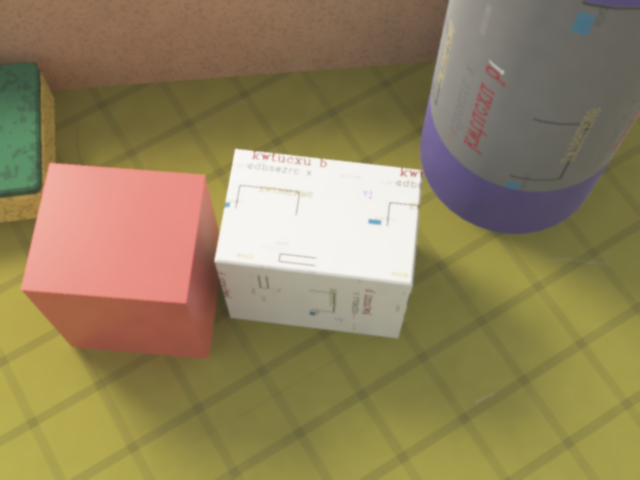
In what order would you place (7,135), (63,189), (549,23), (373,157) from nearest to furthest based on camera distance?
1. (549,23)
2. (63,189)
3. (7,135)
4. (373,157)

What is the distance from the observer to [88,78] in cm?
39.8

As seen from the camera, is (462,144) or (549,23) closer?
(549,23)

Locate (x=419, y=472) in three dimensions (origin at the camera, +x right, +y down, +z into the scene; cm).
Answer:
(3.7, 8.7, 33.9)

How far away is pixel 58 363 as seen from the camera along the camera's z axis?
35.5 centimetres

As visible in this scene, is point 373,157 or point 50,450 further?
point 373,157

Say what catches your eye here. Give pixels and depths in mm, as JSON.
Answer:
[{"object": "box", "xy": [319, 242], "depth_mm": 308}]

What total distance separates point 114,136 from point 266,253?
4.86 inches

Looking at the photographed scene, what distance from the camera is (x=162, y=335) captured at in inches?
13.04

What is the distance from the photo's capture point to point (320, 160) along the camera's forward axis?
0.32 meters

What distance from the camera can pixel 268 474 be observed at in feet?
1.11

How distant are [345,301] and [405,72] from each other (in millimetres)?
130

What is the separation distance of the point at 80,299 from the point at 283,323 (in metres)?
0.09

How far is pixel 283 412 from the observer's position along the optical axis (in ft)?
1.14

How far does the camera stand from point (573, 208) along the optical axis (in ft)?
1.22

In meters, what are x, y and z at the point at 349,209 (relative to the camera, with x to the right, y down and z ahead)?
(0.010, -0.010, 0.313)

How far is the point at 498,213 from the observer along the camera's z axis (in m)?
0.36

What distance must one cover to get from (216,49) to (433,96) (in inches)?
3.93
